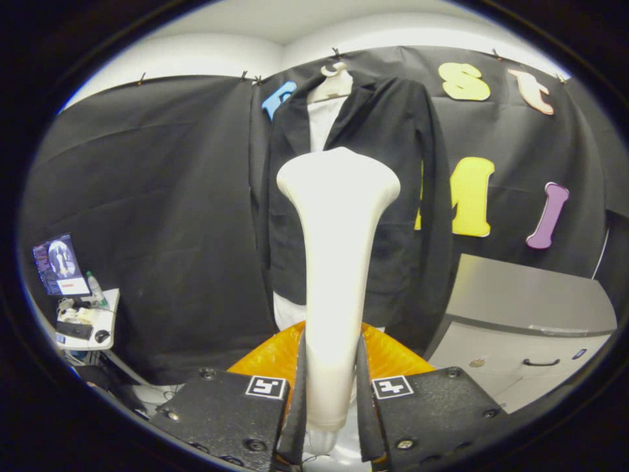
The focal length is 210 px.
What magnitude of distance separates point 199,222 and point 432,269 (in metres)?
1.010

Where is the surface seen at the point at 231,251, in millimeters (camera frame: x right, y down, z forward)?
(-450, 93, 1079)

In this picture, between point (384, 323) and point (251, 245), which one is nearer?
point (384, 323)

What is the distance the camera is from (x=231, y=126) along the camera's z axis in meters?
0.942

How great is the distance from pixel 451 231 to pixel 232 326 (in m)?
1.280

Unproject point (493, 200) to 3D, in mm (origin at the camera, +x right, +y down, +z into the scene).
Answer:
(614, -149, 526)

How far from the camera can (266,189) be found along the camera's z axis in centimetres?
54.9

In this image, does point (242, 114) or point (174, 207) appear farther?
point (242, 114)

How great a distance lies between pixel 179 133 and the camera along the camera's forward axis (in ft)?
2.510

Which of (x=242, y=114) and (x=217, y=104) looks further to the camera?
(x=242, y=114)

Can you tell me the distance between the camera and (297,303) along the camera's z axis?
1.518ft

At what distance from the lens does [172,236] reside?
87.0cm

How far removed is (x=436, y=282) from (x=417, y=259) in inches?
2.42

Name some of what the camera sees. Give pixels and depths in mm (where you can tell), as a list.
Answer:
- small white table (105, 321)
- white hanger (333, 81)
- white garment steamer (332, 262): 128 mm
- grey cabinet (519, 308)
- black jacket (390, 159): 326 mm
- white shirt (321, 121): 413 mm

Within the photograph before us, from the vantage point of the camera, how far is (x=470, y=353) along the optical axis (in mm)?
215

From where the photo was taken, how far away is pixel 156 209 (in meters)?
0.794

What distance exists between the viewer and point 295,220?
474 millimetres

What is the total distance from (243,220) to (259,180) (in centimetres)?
26.0
